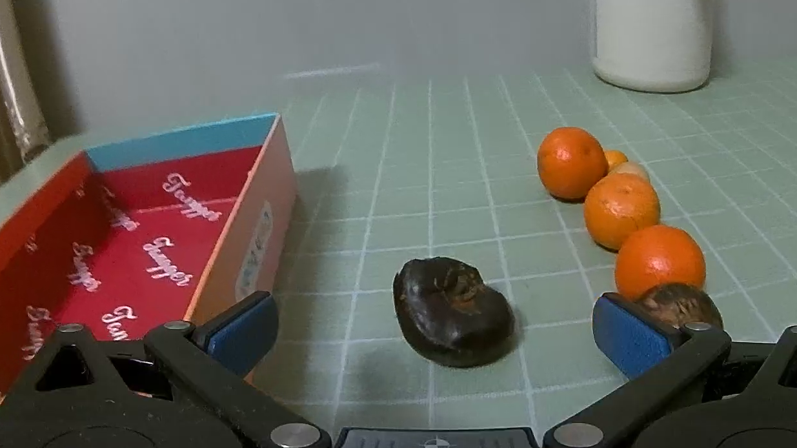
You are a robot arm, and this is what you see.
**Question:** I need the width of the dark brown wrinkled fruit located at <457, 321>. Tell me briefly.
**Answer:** I'd say 4.7cm.

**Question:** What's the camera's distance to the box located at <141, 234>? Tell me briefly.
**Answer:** 29.8cm.

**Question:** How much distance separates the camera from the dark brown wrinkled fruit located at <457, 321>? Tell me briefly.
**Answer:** Looks like 18.2cm.

